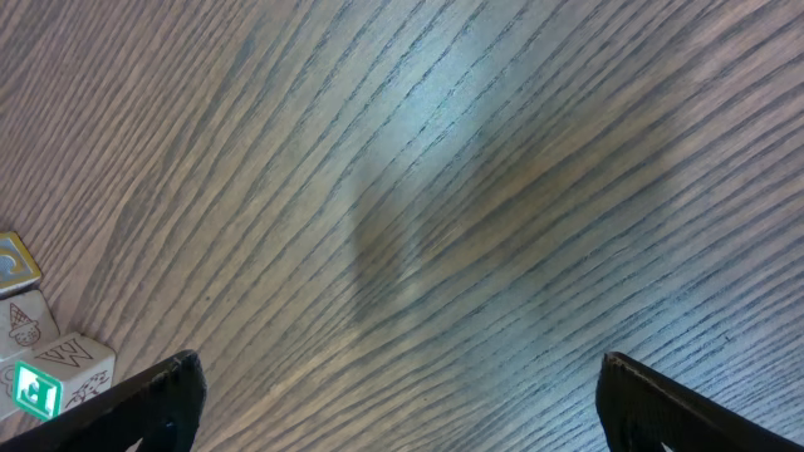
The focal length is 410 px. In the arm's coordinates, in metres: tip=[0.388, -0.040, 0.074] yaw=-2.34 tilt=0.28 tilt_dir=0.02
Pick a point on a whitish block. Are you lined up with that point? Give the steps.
Whitish block: pixel (29, 330)
Where the gripper would land: (439, 261)
Gap right in the picture ≈ -0.226 m
Gap up in the picture ≈ -0.054 m
Picture right, in the arm's axes = (cos(yaw), sin(yaw)) = (cos(-2.34), sin(-2.34)) = (-0.696, -0.718)
Picture up, in the arm's axes = (-sin(yaw), cos(yaw)) = (0.718, -0.696)
Move = gap right * picture right + gap up * picture up = -0.226 * (-0.696, -0.718) + (-0.054) * (0.718, -0.696) = (0.119, 0.200) m
New position = tip + move = (0.388, -0.040) + (0.119, 0.200) = (0.507, 0.160) m
Length of the move = sqrt(0.119^2 + 0.200^2) = 0.233 m
Lined up (within 0.02 m)? 0.233 >= 0.02, so no
